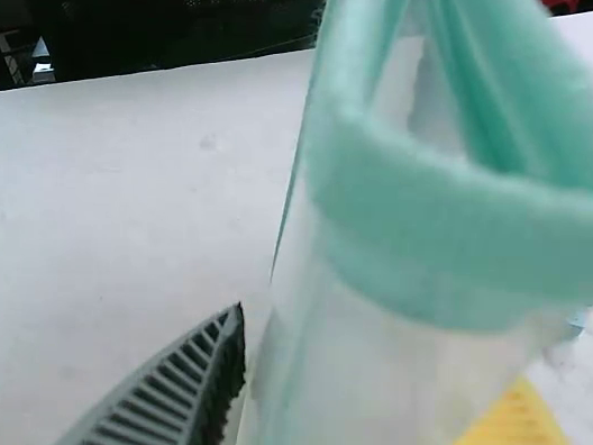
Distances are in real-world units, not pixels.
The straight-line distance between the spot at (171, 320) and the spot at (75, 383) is fifty-five millimetres.
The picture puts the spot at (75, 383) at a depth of two hundred forty-seven millimetres.
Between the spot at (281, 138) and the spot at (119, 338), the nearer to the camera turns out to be the spot at (119, 338).
